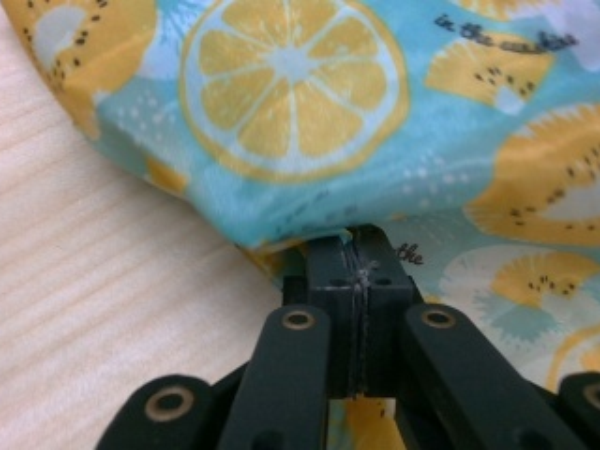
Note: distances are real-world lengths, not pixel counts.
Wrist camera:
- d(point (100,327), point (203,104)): 0.068m
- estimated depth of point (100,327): 0.113m
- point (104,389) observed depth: 0.107m
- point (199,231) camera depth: 0.128m
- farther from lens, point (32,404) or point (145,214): point (145,214)
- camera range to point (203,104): 0.092m
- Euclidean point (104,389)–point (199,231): 0.050m
